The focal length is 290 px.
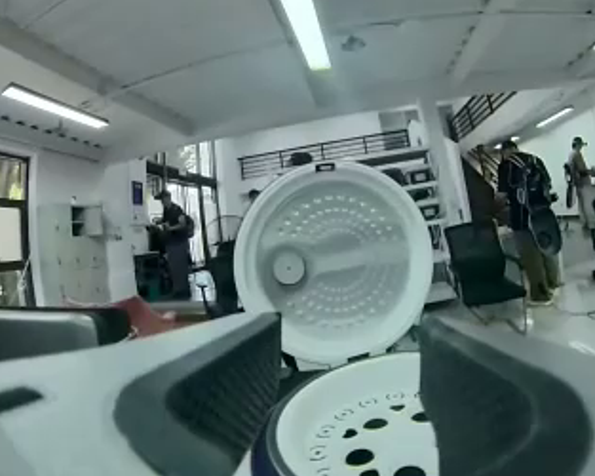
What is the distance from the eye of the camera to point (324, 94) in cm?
345.7

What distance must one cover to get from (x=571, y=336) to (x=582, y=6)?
317.9 cm

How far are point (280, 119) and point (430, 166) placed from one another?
6.843 feet

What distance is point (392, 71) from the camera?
2.940 m

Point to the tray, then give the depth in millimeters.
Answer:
(352, 438), 276 millimeters

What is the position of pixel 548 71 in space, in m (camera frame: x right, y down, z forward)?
(3.604, -2.292, 2.719)

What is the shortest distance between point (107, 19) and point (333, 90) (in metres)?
2.640

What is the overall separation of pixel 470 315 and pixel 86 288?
478.4 centimetres

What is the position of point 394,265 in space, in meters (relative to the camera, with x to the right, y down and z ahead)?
(0.134, 0.042, 0.393)

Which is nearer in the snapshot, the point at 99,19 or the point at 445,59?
the point at 99,19

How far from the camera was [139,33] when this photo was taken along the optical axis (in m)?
1.872

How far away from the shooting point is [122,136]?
157.63 inches

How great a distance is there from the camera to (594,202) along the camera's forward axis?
194.6cm

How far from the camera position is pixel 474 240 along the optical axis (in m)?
2.281

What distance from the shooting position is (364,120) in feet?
14.431

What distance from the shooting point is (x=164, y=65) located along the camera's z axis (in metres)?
2.396

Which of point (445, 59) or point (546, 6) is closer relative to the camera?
point (546, 6)

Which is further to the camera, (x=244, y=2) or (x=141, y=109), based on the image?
(x=141, y=109)
